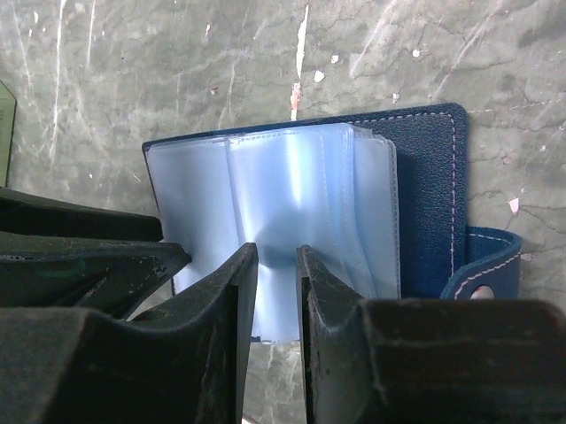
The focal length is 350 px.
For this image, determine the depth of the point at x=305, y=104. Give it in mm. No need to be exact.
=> 138 mm
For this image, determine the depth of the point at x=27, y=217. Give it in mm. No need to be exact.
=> 152 mm
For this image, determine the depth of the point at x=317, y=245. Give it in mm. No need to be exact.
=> 140 mm
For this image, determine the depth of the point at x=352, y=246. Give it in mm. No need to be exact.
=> 131 mm
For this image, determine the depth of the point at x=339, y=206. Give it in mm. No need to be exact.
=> 130 mm
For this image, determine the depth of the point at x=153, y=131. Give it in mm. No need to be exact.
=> 188 mm
